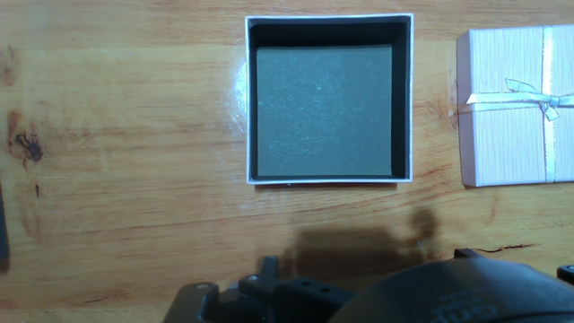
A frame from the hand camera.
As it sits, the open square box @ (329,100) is 63mm tall.
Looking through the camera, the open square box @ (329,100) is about 424mm away.
